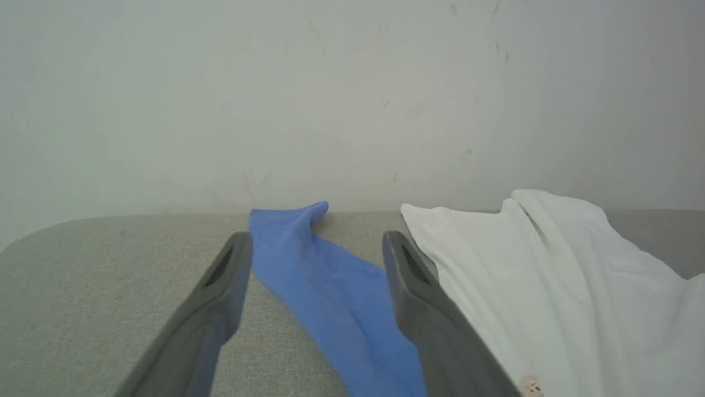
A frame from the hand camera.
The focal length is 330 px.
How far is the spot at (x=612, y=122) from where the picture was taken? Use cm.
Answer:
60.6 centimeters.
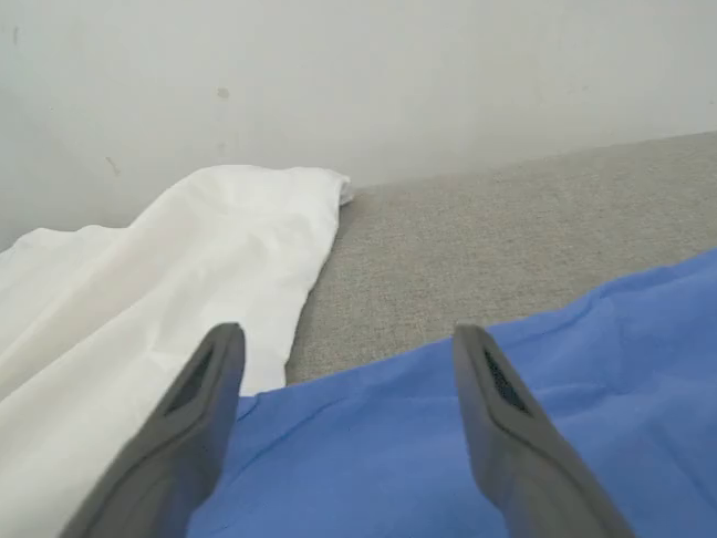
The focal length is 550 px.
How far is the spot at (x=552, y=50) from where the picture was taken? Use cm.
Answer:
47.2 centimeters.
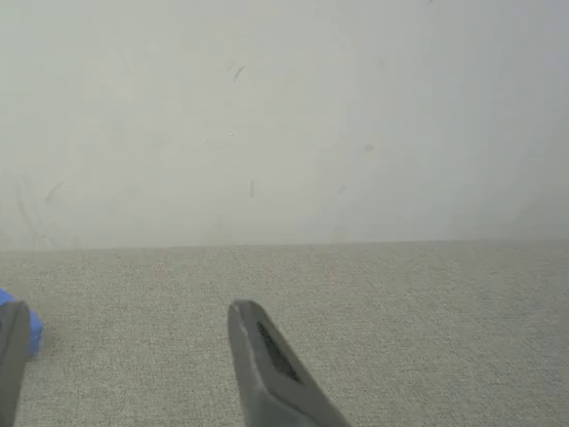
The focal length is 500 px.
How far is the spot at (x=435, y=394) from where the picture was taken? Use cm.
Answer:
30.8 centimeters.
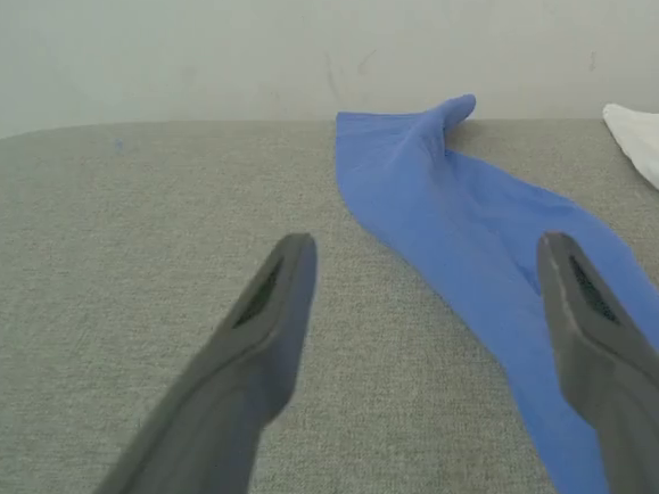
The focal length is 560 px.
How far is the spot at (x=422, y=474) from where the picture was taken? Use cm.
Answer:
19.3 centimeters.
